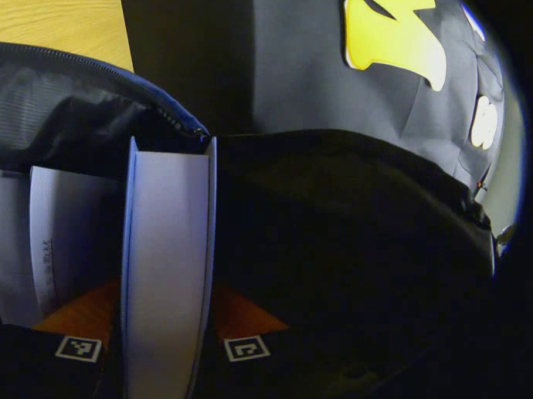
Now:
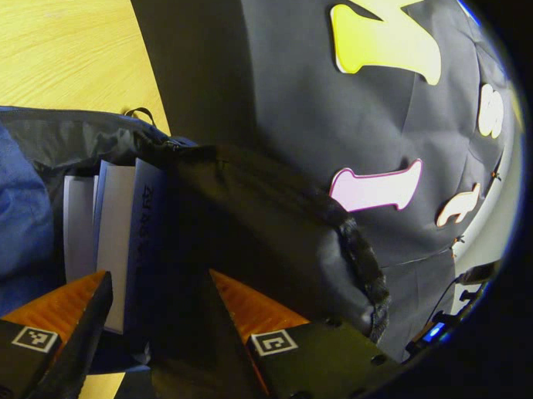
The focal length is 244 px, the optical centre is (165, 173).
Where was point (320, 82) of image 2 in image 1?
[326, 75]
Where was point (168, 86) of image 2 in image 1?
[147, 63]
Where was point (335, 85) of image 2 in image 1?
[342, 80]
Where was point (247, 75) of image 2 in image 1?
[246, 58]
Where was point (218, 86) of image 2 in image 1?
[210, 68]
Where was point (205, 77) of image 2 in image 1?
[195, 56]
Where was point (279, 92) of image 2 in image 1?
[280, 82]
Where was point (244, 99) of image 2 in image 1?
[239, 87]
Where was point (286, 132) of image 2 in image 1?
[281, 130]
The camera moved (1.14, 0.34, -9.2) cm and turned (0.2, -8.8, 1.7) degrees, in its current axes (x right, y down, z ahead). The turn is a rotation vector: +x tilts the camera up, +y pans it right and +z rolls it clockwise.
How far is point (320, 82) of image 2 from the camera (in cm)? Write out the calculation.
Match in image 1: (326, 75)
Lens distortion: too large to triangulate
Depth ≈ 33.5 cm
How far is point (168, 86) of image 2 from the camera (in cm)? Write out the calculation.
Match in image 1: (147, 63)
Lens distortion: too large to triangulate
Depth ≈ 40.4 cm
